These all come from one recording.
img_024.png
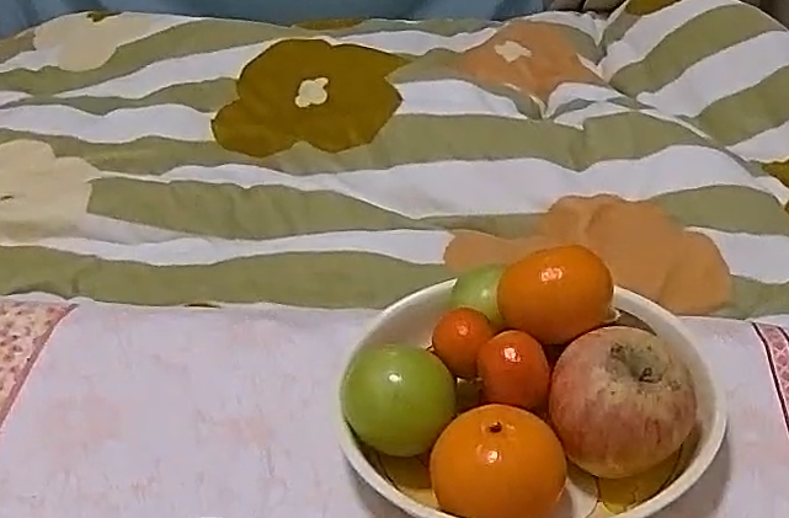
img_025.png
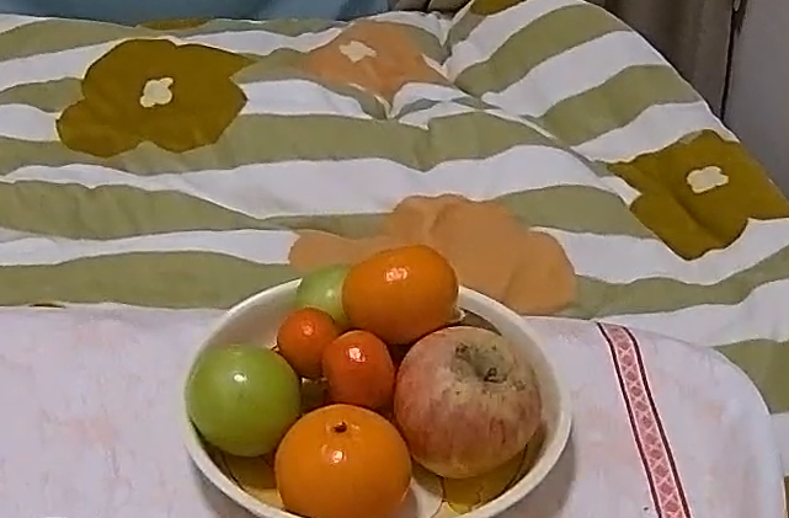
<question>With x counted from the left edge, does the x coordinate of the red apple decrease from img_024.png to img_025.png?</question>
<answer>yes</answer>
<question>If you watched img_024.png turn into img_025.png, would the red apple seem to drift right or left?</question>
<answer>left</answer>
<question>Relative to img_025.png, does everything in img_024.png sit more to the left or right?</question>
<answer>right</answer>
